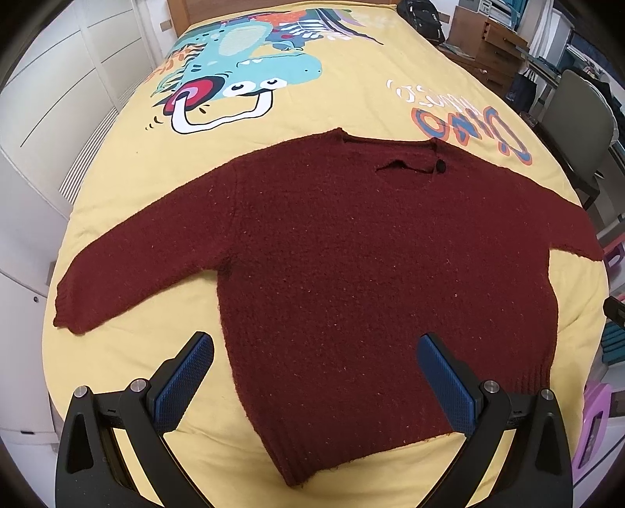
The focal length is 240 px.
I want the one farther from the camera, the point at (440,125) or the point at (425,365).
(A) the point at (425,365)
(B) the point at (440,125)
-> B
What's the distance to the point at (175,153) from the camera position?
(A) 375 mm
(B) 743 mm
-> A
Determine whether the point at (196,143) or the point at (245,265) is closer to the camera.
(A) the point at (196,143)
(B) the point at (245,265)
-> B
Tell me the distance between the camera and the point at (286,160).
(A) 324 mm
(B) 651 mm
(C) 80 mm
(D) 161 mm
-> A
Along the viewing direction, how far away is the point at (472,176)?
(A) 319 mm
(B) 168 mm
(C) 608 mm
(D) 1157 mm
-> A
